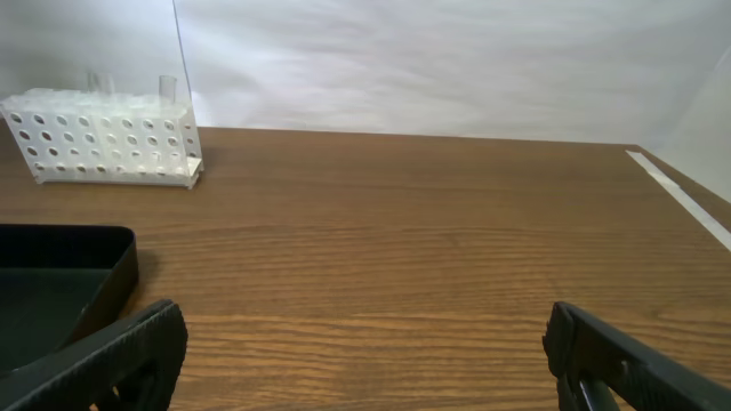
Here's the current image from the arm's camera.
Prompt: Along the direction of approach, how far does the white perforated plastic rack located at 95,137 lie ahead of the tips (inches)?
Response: 11.6

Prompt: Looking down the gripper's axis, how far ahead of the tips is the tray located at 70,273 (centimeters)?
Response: 14.8

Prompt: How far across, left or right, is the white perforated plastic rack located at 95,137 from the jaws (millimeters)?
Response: left by 316

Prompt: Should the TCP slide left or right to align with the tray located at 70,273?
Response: left

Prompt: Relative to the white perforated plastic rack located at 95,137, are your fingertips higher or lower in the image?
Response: lower

